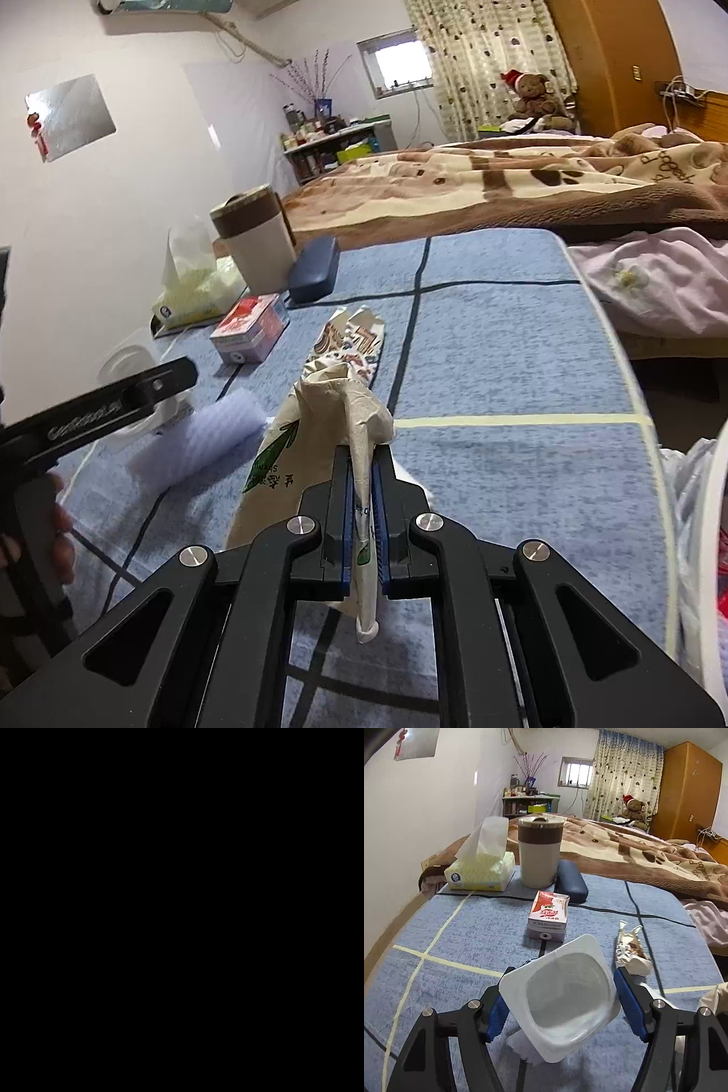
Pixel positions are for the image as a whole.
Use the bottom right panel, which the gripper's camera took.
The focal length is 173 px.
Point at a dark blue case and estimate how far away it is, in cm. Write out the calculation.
Location: (571, 885)
Edges: (555, 879), (586, 885)
Apparent span = √((586 - 555)² + (885 - 879)²) = 32 px
Actual span ≈ 6.2 cm
Distance = focal length · actual span / apparent span = 173 · 6.2 / 32 = 33.5 cm
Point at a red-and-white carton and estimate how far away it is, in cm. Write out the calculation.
Location: (550, 914)
Edges: (529, 913), (567, 918)
Apparent span = √((567 - 529)² + (918 - 913)²) = 38 px
Actual span ≈ 5.0 cm
Distance = focal length · actual span / apparent span = 173 · 5.0 / 38 = 22.8 cm
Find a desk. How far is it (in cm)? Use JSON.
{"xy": [463, 929], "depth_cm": 22.8}
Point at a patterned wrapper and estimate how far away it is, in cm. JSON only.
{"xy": [631, 952], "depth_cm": 20.6}
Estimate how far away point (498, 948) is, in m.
0.214
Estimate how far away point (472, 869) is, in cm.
27.8
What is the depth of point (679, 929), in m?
0.287
